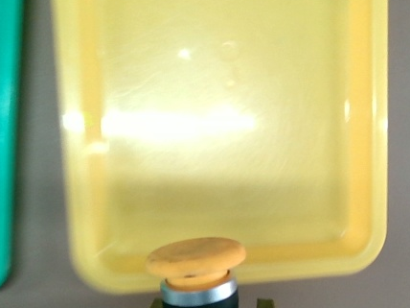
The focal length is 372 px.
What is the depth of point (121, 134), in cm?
31.3
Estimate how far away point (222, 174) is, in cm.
32.9
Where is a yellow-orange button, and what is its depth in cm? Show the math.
Pixel: (196, 258)
Endpoints: (146, 265), (244, 258)
Size in the image = sqrt((244 - 146)^2 + (265 - 258)^2) = 98 px
Physical size: about 3.8 cm
Depth = focal length * physical size / size in the image = 372 * 3.8 / 98 = 14.4 cm
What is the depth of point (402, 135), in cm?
35.3
